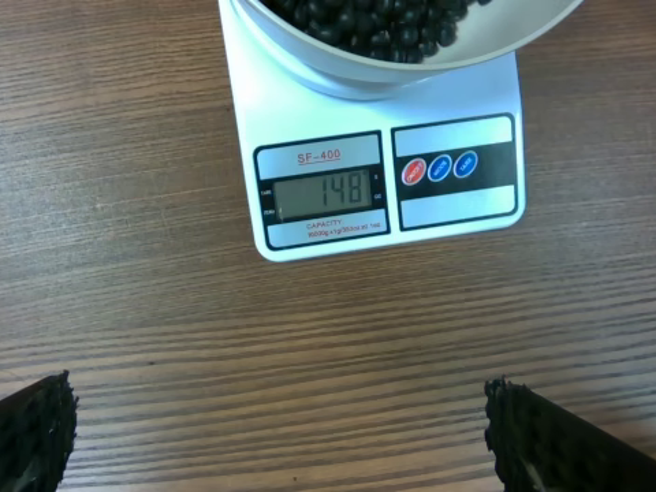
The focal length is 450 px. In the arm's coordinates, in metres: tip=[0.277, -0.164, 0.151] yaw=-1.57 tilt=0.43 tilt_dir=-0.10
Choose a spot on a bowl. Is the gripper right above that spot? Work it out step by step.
Bowl: at (372, 62)
Spot straight below the gripper: (276, 296)
Error right in the picture ~ 0.030 m
Error up in the picture ~ 0.095 m
Picture right, in the arm's axes = (cos(yaw), sin(yaw)) = (cos(-1.57), sin(-1.57)) = (0.001, -1.000)
Picture up, in the arm's axes = (-sin(yaw), cos(yaw)) = (1.000, 0.001)
Move = error right * picture right + error up * picture up = 0.030 * (0.001, -1.000) + 0.095 * (1.000, 0.001) = (0.095, -0.030) m
New position = tip + move = (0.277, -0.164) + (0.095, -0.030) = (0.372, -0.194) m
Length of the move = sqrt(0.095**2 + (-0.030)**2) = 0.100 m
Lined up (within 0.02 m)? 0.100 >= 0.02, so no
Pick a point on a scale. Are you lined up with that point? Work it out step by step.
Scale: at (462, 205)
Spot straight below the gripper: (276, 296)
Error right in the picture ~ 0.102 m
Error up in the picture ~ 0.053 m
Picture right, in the arm's axes = (cos(yaw), sin(yaw)) = (cos(-1.57), sin(-1.57)) = (0.001, -1.000)
Picture up, in the arm's axes = (-sin(yaw), cos(yaw)) = (1.000, 0.001)
Move = error right * picture right + error up * picture up = 0.102 * (0.001, -1.000) + 0.053 * (1.000, 0.001) = (0.053, -0.102) m
New position = tip + move = (0.277, -0.164) + (0.053, -0.102) = (0.330, -0.266) m
Length of the move = sqrt(0.053**2 + (-0.102)**2) = 0.115 m
Lined up (within 0.02 m)? 0.115 >= 0.02, so no
